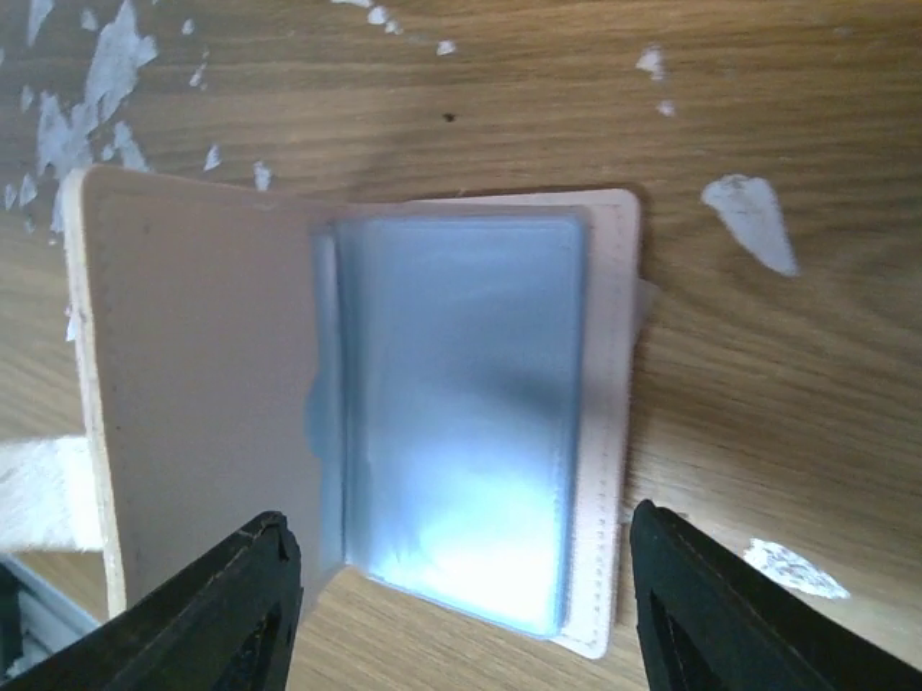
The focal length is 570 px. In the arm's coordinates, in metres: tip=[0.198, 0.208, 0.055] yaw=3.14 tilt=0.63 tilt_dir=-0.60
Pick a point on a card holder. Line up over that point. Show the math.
Card holder: pixel (334, 366)
Spot straight below the gripper: (558, 470)
Offset right in the picture ≈ -0.057 m
Offset up in the picture ≈ 0.022 m
Picture right, in the arm's axes = (cos(yaw), sin(yaw)) = (cos(3.14), sin(3.14)) = (-1.000, 0.002)
Picture up, in the arm's axes = (-sin(yaw), cos(yaw)) = (-0.002, -1.000)
Move = offset right · picture right + offset up · picture up = -0.057 · (-1.000, 0.002) + 0.022 · (-0.002, -1.000) = (0.057, -0.022) m
Goal = tip + move = (0.198, 0.208) + (0.057, -0.022) = (0.255, 0.186) m
Length of the move = √(0.057² + (-0.022)²) = 0.061 m
Lined up before the move (within 0.02 m)? 0.061 ≥ 0.02, so no
